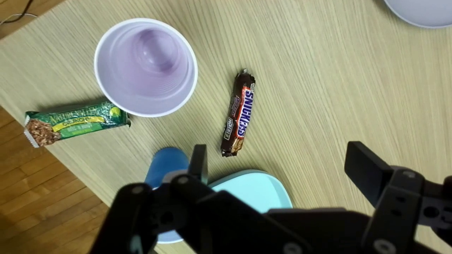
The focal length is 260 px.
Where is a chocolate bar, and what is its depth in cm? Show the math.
Location: (239, 116)
Endpoints: (230, 156), (248, 72)
Size in the image = √((248 - 230)² + (156 - 72)²) = 86 px
True size ≈ 12.9 cm
Depth = focal length × true size / size in the image = 260 × 12.9 / 86 = 39.0 cm
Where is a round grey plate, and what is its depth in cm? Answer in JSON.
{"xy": [427, 13], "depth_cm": 37.6}
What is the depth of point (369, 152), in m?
0.141
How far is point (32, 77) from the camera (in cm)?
33.6
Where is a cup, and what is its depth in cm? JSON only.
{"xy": [145, 58], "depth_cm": 34.0}
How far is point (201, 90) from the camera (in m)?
0.378
